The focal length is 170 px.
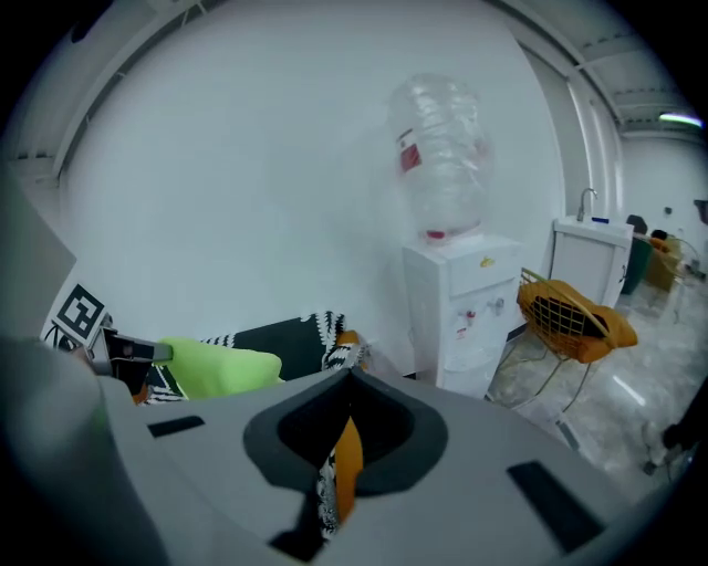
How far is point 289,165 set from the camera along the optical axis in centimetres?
46.4

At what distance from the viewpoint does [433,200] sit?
385mm

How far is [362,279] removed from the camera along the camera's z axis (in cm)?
64.3

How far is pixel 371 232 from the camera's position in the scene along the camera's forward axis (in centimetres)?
58.1

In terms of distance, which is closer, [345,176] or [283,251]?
[345,176]

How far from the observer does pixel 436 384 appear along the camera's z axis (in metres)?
0.535

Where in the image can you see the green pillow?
[216,368]

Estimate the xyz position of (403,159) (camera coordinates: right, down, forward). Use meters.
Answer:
(0.138, -0.363, 0.398)

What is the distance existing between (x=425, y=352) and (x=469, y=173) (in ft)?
2.038

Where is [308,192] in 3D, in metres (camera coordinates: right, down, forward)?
(-0.156, -0.318, 0.508)

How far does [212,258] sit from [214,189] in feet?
0.863

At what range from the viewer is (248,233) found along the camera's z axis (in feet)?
1.751

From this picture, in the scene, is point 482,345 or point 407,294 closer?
point 482,345

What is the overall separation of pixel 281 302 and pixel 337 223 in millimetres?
378

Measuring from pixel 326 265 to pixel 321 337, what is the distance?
0.903ft

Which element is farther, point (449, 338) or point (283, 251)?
point (283, 251)

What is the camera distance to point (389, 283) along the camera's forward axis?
661 millimetres

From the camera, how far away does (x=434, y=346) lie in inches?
19.78
